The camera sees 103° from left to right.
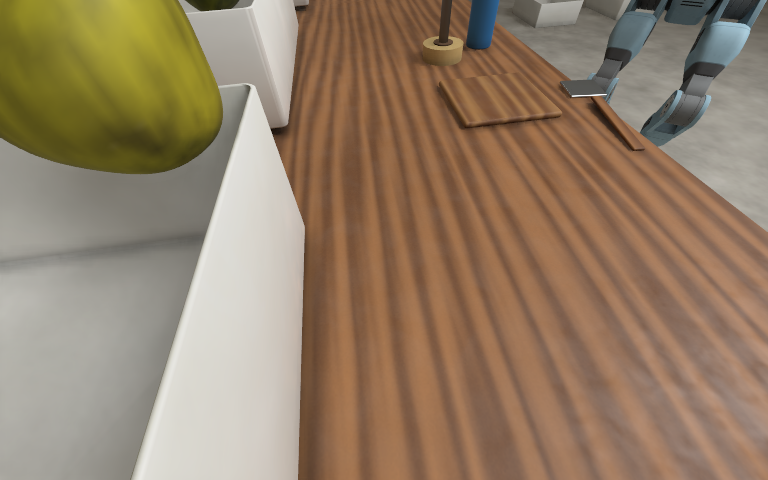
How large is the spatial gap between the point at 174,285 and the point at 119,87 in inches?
14.16

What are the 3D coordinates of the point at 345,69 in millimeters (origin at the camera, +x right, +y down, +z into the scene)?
(-132, -586, 1053)

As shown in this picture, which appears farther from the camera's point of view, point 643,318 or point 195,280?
point 643,318

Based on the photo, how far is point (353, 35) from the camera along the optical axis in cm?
127.7

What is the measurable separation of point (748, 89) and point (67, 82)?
3815 mm

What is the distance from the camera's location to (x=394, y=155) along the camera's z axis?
71.7 cm

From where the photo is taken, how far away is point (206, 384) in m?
0.177

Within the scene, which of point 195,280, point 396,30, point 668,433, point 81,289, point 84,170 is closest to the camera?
point 195,280

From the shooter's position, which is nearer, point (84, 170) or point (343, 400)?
point (343, 400)

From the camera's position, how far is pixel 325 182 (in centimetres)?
66.4

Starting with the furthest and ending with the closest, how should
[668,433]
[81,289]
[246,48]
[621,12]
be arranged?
[621,12]
[246,48]
[81,289]
[668,433]

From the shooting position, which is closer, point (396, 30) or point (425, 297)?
point (425, 297)

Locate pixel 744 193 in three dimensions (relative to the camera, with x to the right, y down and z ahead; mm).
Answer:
(1911, -247, 1624)

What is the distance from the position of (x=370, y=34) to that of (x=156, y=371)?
4.507 feet

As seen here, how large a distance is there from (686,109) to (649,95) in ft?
4.744

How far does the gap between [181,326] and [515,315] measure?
41.9cm

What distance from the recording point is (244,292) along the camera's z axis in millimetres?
248

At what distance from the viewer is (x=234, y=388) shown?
209mm

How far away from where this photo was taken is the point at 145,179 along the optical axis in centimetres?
43.8

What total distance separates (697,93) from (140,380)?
1.971 metres

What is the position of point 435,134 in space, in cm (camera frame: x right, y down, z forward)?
(12.9, -26.5, 76.8)

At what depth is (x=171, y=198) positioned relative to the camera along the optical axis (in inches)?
18.44

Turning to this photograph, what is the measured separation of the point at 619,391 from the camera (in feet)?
1.242
